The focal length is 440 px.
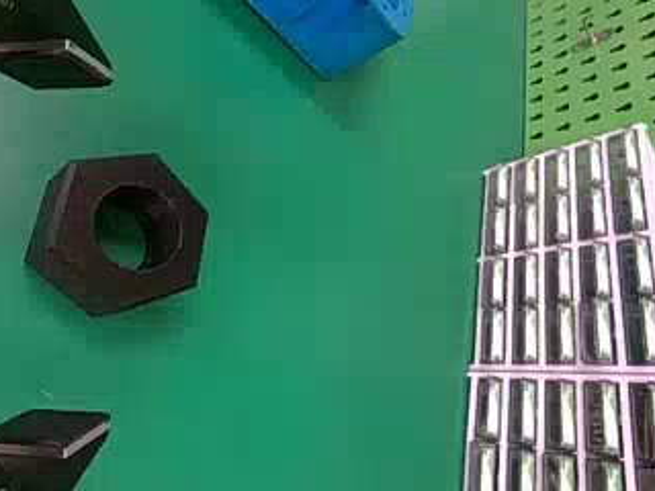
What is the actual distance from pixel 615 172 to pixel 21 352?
652mm

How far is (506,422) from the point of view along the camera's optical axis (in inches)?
20.51

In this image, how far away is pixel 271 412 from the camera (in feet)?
1.173

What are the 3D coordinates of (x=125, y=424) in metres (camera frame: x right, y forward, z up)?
(-0.126, 0.274, -0.112)

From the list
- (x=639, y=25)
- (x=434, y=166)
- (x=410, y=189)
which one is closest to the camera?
(x=410, y=189)

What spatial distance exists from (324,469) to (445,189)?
40.8 centimetres

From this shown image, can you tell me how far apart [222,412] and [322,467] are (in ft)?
0.396

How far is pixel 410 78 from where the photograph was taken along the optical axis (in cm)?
61.6

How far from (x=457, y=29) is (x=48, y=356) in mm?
765

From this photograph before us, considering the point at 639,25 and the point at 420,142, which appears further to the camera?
the point at 639,25

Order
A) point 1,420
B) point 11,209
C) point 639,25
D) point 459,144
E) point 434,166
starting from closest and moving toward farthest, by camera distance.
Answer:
point 1,420, point 11,209, point 434,166, point 459,144, point 639,25

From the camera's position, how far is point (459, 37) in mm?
751

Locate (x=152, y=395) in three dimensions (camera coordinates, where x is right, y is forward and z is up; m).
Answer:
(-0.116, 0.289, -0.099)

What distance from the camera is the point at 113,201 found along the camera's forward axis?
28.0cm

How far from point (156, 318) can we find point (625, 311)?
1.614ft

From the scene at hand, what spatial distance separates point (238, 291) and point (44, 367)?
0.143 metres

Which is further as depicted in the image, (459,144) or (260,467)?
(459,144)

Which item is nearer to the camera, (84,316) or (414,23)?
(84,316)

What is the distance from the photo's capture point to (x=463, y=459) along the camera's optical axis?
0.545m

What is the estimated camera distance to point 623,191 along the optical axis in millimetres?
554

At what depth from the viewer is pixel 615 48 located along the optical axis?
84.3cm

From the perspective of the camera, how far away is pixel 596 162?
59.2 cm

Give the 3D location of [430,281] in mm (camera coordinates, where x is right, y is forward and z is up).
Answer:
(131, 563, -46)
